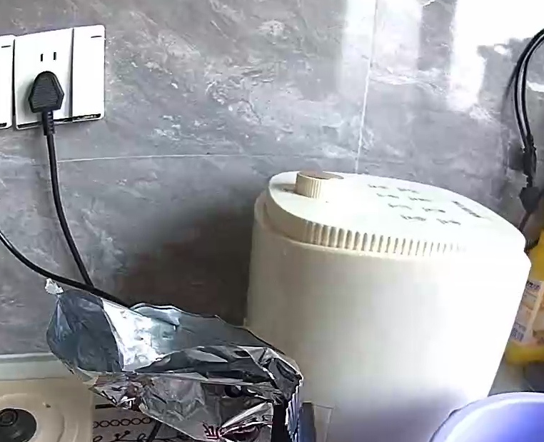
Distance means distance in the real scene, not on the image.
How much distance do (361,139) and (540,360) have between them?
0.419 metres

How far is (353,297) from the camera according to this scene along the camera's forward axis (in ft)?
0.808

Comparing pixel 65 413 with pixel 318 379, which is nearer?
pixel 318 379

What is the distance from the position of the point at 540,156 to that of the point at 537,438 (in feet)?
1.375

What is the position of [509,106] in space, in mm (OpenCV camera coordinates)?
(296, -159, 492)

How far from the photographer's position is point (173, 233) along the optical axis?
1.431 feet

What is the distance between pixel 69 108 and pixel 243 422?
0.348 meters

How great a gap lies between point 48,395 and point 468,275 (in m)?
0.415

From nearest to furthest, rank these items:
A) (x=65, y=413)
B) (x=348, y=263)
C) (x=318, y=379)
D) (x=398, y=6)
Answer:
(x=348, y=263) → (x=318, y=379) → (x=65, y=413) → (x=398, y=6)

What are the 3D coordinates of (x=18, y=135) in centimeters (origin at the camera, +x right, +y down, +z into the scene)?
(-23.7, -9.1, 36.4)

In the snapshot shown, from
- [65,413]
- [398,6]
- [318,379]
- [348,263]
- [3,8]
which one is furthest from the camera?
[398,6]

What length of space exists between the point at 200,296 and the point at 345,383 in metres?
0.236

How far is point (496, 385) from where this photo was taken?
50.6 cm

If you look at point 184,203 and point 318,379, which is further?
point 184,203

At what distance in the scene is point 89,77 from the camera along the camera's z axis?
36.1 cm

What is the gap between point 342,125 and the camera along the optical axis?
1.475 feet

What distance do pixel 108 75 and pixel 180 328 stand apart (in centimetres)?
33.0

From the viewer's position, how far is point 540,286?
1.665ft

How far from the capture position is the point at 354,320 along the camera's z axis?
0.822 feet

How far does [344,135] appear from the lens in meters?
0.453

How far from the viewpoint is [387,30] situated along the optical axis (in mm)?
429

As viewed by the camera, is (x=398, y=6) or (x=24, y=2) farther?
(x=398, y=6)

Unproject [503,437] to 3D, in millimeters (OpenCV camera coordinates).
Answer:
(155, 137, 236)
